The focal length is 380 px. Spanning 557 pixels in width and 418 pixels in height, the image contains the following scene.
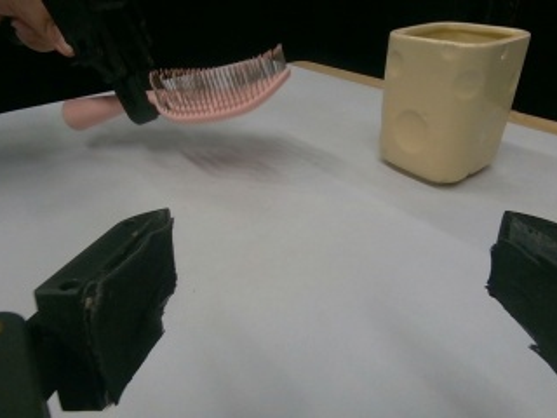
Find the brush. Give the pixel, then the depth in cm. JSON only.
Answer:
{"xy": [216, 86], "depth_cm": 31.5}

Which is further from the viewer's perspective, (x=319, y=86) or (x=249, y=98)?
(x=319, y=86)

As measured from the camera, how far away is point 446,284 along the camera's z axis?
0.216 metres

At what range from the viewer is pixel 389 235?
0.256 m

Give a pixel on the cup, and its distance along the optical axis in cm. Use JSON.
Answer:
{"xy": [451, 96], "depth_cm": 25.9}

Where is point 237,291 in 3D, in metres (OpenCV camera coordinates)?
(-0.024, 0.048, 0.222)

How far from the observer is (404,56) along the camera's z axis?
274 millimetres

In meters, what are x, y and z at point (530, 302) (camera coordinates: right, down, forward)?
(0.054, 0.020, 0.079)

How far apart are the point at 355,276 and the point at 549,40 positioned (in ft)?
6.106

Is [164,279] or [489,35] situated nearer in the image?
[164,279]

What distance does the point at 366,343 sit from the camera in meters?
0.187

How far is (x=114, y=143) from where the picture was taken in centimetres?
41.2

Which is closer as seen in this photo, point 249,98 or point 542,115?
point 249,98

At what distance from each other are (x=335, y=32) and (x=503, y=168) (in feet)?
4.573

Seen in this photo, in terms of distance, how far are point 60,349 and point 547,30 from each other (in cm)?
203.9

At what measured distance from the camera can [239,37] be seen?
1.449m

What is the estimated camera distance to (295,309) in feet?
0.685

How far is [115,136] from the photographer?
42.7 cm

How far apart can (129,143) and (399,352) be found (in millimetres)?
345
